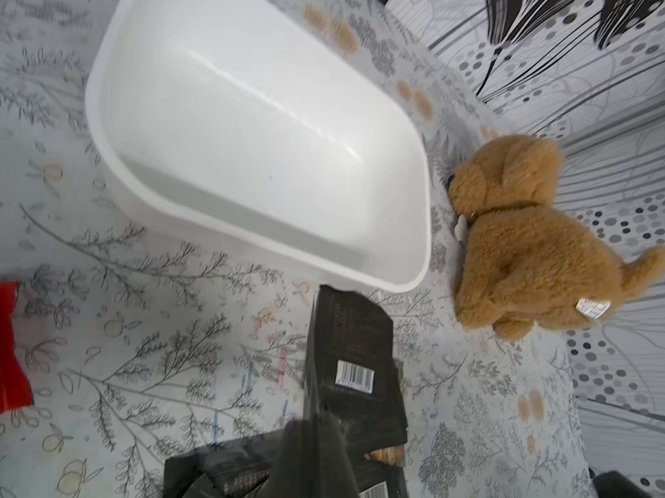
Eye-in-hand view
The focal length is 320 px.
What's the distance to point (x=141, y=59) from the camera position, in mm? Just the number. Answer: 211
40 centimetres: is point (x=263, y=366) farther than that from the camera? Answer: No
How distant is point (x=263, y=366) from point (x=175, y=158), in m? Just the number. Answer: 0.150
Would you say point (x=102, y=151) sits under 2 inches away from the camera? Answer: No
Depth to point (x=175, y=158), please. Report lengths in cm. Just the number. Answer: 21.7
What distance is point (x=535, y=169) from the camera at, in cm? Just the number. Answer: 38.0
